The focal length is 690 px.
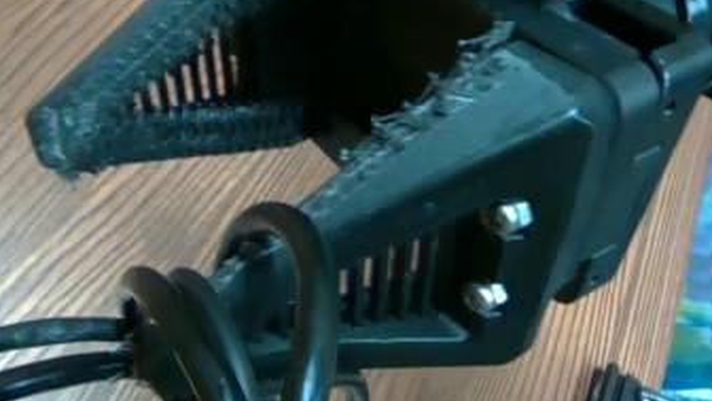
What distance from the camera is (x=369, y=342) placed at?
127 millimetres

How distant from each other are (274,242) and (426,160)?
2.7 centimetres

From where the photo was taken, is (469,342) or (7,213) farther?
(7,213)

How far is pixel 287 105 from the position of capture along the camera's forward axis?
183 millimetres

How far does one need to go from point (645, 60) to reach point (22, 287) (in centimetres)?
35.2

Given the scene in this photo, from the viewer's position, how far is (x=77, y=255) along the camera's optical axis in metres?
0.395

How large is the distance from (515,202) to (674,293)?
551 mm

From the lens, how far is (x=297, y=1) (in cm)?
16.8

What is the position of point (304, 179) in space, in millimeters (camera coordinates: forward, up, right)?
(495, 15, -39)

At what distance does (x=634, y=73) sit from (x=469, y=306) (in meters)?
0.050

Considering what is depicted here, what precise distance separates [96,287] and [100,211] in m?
0.051

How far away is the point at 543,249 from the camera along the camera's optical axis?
0.126m

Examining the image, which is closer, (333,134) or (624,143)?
(624,143)

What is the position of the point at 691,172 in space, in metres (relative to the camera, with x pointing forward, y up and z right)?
(0.703, 0.026, 0.319)

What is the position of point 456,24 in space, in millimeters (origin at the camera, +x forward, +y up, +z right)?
(135, 33, 19)

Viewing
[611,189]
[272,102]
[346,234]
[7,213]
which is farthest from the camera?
[7,213]

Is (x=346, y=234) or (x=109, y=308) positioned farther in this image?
(x=109, y=308)

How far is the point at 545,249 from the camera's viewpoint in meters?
0.126

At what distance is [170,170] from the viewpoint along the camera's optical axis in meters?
0.449

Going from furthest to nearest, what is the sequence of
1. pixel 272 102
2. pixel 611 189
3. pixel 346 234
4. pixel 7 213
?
1. pixel 7 213
2. pixel 272 102
3. pixel 611 189
4. pixel 346 234

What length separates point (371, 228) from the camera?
10.9 centimetres

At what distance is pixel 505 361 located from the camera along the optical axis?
144 millimetres

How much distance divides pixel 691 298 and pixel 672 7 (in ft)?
3.079
